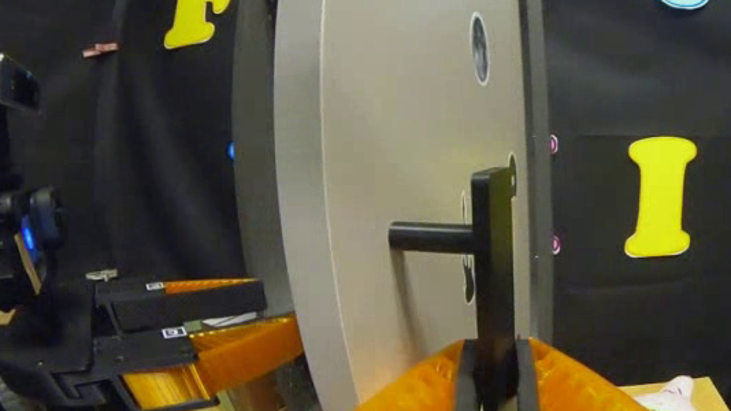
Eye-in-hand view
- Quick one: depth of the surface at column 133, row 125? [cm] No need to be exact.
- ~117 centimetres
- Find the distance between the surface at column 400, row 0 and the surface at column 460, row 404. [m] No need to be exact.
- ~0.15 metres
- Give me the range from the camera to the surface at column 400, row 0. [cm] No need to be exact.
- ~14 centimetres
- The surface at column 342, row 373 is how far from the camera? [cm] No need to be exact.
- ~12 centimetres
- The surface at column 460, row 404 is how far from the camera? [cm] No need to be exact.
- ~10 centimetres
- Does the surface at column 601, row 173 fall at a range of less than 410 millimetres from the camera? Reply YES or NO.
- NO
